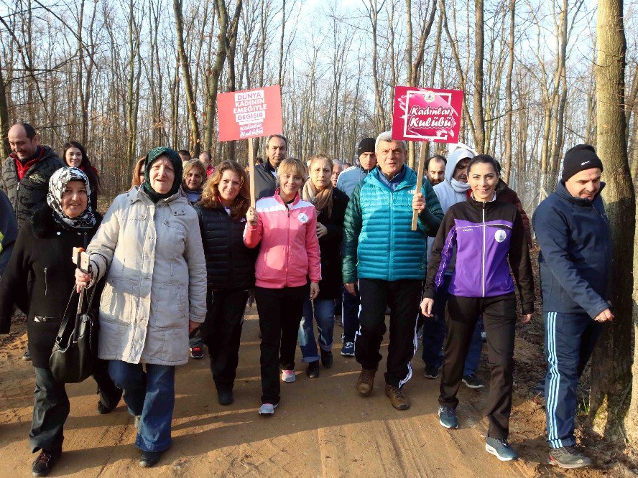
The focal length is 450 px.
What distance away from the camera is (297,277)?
393cm

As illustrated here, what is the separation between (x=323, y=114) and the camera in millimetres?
37408

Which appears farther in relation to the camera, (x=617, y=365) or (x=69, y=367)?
(x=617, y=365)

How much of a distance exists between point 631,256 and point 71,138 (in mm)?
19487

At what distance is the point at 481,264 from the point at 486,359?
2.23 meters

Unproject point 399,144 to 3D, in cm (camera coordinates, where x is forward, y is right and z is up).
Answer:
(398, 71, 84)

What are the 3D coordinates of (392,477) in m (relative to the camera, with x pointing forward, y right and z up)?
(3.12, 0.51, -1.66)

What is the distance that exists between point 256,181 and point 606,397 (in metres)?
4.29

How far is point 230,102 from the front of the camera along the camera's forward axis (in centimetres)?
415

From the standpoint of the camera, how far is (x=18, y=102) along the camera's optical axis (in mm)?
15659

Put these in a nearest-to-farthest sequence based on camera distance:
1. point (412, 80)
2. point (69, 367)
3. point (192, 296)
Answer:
point (69, 367) → point (192, 296) → point (412, 80)

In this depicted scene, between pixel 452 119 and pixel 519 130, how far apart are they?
106ft

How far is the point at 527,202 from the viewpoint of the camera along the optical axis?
21.7 meters

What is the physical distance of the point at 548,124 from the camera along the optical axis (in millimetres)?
17481

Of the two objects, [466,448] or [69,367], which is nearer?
[69,367]

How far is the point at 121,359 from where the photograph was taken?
304 centimetres

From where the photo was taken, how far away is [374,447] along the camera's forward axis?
3455mm

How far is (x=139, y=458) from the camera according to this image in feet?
10.5

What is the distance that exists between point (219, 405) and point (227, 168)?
6.87ft

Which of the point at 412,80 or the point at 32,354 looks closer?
the point at 32,354

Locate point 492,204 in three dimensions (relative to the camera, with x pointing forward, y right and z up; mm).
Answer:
(3516, 1352, 266)

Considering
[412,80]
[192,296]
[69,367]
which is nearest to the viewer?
[69,367]

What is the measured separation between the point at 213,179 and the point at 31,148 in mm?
2183
